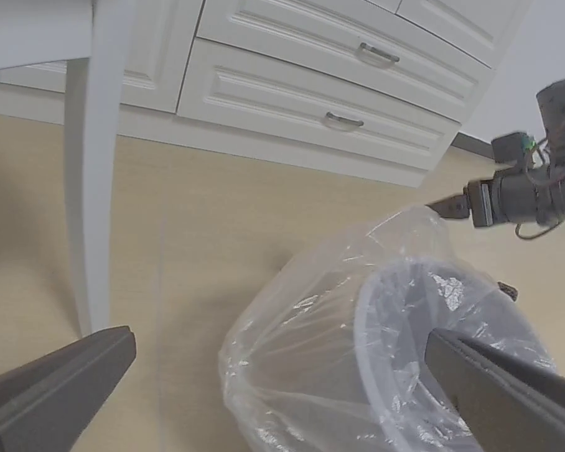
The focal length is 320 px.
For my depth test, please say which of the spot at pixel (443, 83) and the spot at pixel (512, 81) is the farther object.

the spot at pixel (512, 81)

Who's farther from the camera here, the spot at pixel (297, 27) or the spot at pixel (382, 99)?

the spot at pixel (382, 99)

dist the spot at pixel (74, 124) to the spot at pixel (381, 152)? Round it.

~33 inches

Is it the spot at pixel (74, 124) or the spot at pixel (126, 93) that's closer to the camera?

the spot at pixel (74, 124)

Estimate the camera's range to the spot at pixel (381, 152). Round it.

~34 inches

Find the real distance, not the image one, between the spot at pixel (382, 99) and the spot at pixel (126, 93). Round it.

~24 inches

